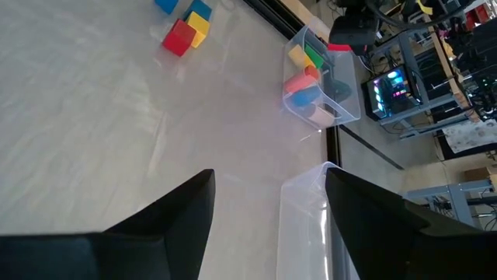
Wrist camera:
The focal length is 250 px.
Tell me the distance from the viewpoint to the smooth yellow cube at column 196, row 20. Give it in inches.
13.7 inches, roughly.
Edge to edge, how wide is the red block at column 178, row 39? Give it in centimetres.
3.0 centimetres
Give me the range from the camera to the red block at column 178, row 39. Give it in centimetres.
I'd say 32.5 centimetres.
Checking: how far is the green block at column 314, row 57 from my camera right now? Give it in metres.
I'd say 0.546 metres.
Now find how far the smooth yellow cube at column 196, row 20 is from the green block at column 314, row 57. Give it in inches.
roughly 11.7 inches
